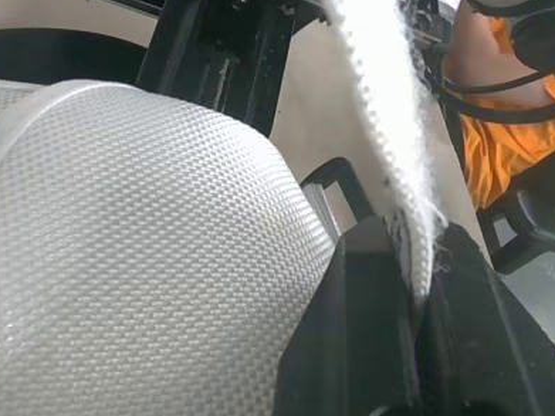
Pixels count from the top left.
Q: Depth of pixel x=481, y=284 from the viewer?
A: 6.5 cm
Q: Pixel x=497, y=16: more than 40 cm from the lens or not?
A: no
Q: What distance separates pixel x=528, y=337 from the camera?
A: 6.0 cm
